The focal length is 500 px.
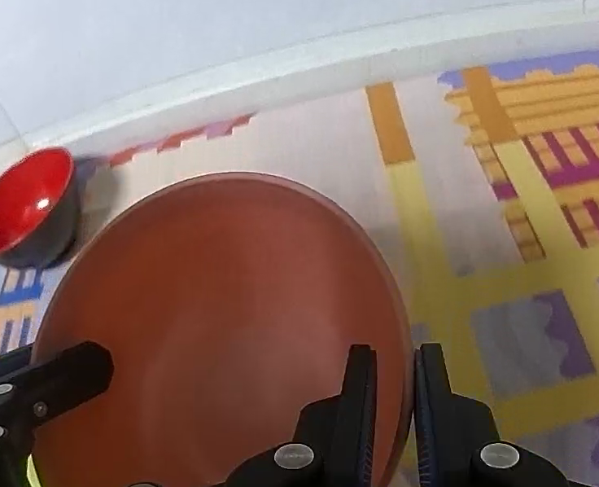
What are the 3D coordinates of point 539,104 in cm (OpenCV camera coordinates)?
(19.9, -11.7, 37.5)

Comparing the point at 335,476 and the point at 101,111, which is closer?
the point at 335,476

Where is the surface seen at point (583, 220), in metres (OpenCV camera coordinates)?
(0.188, -0.015, 0.296)

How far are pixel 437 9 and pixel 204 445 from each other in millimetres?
385

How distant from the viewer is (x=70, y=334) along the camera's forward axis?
0.533 ft

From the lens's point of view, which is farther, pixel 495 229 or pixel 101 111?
pixel 101 111

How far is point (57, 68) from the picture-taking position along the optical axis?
40.5cm

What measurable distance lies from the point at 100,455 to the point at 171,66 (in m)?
0.353

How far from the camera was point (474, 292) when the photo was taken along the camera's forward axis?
0.946 feet

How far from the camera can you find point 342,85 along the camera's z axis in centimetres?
42.5

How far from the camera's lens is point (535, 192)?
0.322m

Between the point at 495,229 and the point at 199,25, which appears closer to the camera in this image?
the point at 495,229

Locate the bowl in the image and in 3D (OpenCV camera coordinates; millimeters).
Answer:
(223, 323), at (-27, 28, 176)

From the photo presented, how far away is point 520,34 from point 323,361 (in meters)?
0.376

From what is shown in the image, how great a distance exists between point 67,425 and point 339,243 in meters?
0.110

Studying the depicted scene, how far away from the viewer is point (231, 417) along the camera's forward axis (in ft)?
0.536

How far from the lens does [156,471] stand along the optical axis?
0.157 metres

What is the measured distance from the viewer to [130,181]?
435 mm
